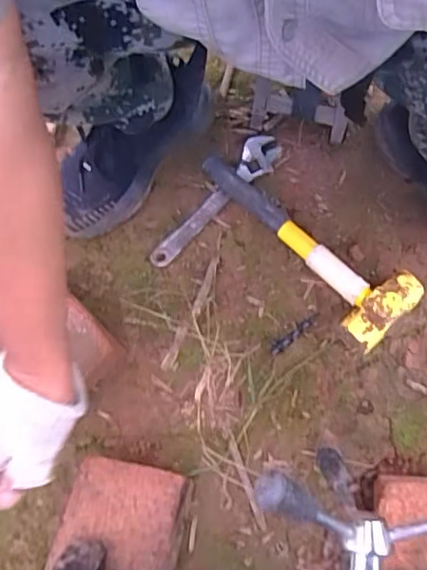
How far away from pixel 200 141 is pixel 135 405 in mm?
361

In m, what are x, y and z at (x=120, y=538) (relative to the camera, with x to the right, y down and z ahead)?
(-0.088, 0.243, 0.564)

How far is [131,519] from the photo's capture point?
1.876 feet

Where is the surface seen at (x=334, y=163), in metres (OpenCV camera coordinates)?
(0.173, -0.174, 0.755)

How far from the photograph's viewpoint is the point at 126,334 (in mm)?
701

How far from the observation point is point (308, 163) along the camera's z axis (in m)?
0.761

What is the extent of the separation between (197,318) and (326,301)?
164 mm

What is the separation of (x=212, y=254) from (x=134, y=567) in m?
0.356

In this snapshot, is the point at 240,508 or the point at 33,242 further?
the point at 240,508

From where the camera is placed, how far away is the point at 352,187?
2.419ft

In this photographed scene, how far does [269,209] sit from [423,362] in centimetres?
26.4

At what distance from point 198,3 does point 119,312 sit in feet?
1.525

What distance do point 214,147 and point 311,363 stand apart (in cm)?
34.5

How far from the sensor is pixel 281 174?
758 mm

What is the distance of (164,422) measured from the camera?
0.670 metres

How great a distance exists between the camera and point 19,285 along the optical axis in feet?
1.315

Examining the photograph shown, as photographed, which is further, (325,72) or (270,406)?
(270,406)

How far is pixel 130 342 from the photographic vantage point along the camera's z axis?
27.56 inches

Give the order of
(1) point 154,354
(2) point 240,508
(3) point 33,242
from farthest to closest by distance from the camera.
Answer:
1. (1) point 154,354
2. (2) point 240,508
3. (3) point 33,242

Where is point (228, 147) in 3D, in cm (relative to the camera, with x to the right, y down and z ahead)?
(2.2, -20.0, 78.1)

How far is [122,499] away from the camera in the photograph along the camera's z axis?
0.583 m

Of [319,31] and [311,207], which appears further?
[311,207]

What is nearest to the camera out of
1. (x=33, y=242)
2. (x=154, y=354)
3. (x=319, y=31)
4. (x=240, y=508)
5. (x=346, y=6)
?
(x=346, y=6)
